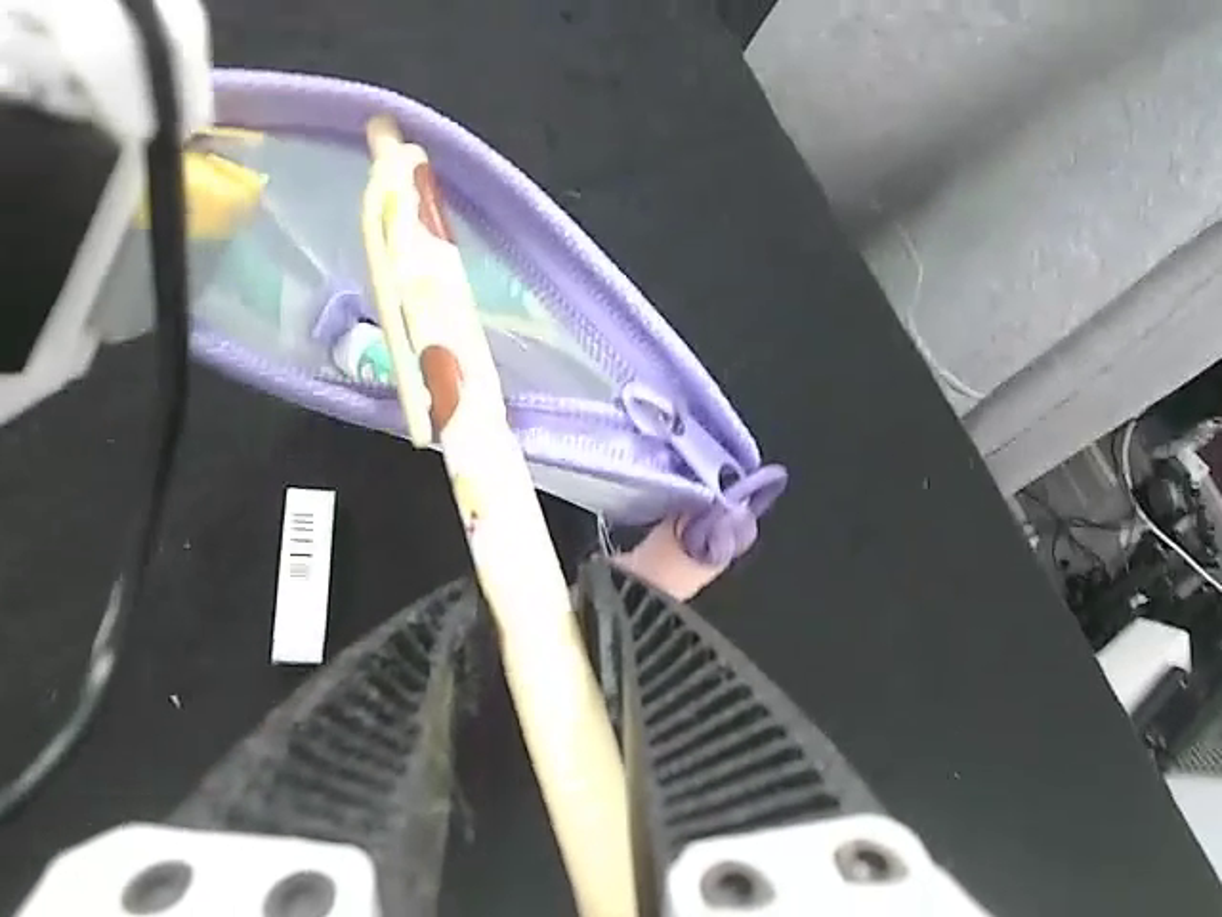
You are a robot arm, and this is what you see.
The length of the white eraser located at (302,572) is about 6.1 cm.
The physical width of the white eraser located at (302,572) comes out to 1.8 cm.
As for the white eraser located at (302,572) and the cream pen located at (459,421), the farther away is the white eraser.
